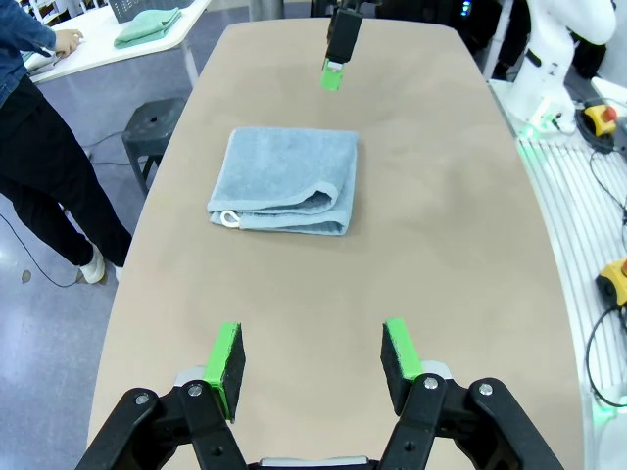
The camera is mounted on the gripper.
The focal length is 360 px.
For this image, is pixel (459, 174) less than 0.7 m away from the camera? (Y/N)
Y.
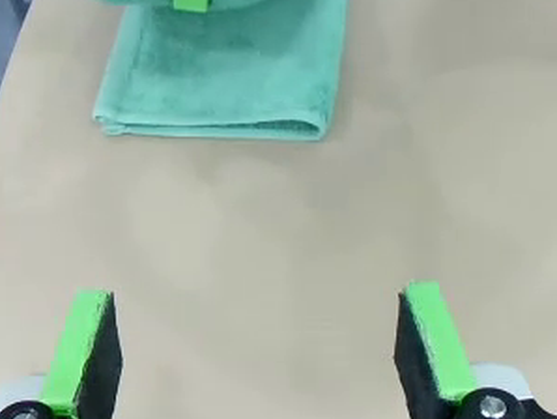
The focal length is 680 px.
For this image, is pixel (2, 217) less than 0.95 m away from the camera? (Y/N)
Y.
